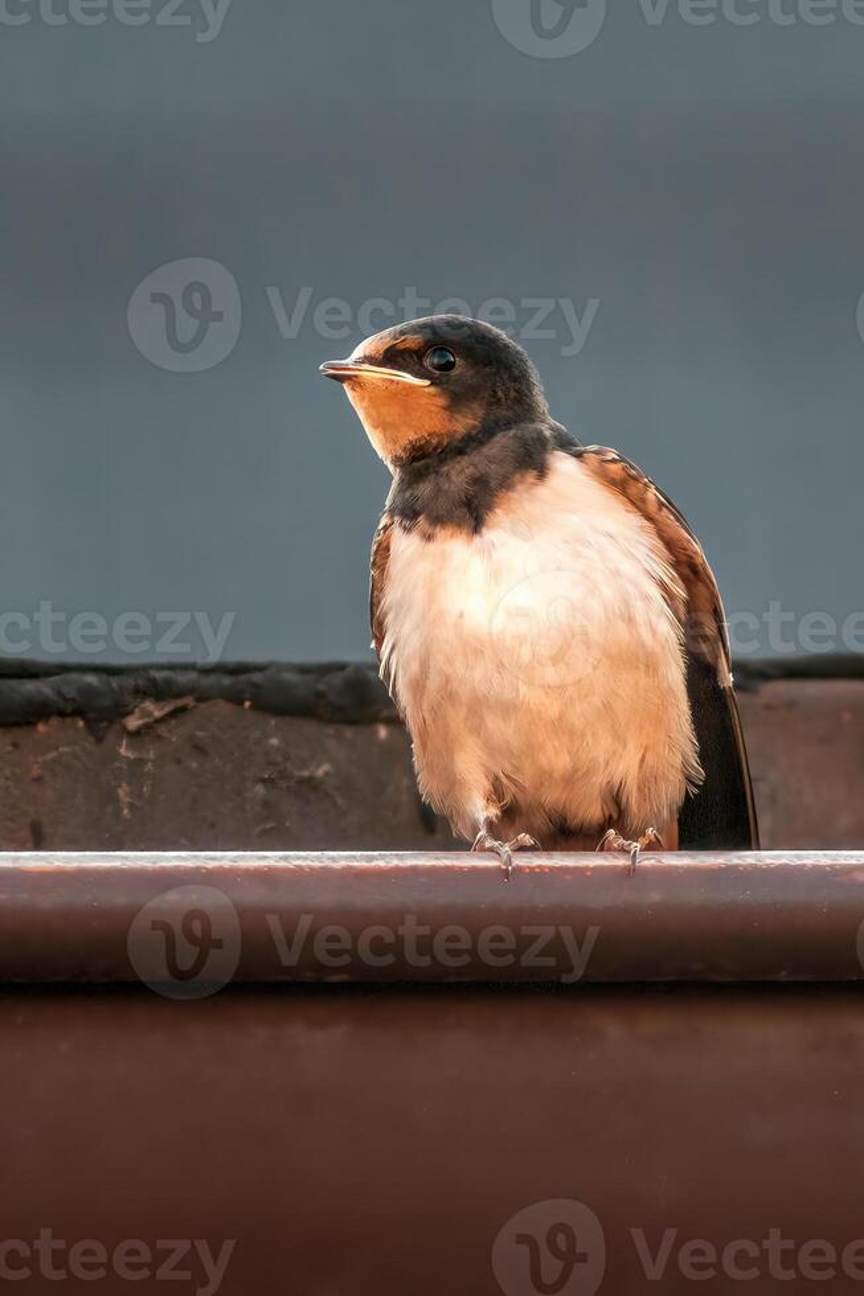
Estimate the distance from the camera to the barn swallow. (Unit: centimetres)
47.8

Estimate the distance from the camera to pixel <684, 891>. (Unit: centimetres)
33.4

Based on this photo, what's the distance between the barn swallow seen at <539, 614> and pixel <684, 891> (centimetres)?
14.9

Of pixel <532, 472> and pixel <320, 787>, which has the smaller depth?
pixel <532, 472>

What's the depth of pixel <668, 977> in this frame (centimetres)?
33.2

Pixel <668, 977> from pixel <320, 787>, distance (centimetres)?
24.8

